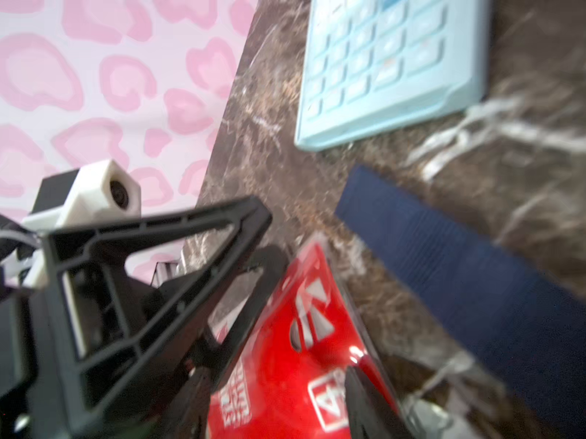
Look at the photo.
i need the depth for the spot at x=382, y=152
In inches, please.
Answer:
4.4in
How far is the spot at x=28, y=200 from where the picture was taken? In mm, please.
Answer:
270mm
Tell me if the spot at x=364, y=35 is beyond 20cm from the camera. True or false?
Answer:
False
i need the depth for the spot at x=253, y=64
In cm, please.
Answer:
22.5cm
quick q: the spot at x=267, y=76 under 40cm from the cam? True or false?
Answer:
True
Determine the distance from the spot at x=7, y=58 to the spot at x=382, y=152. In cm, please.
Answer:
35.5cm
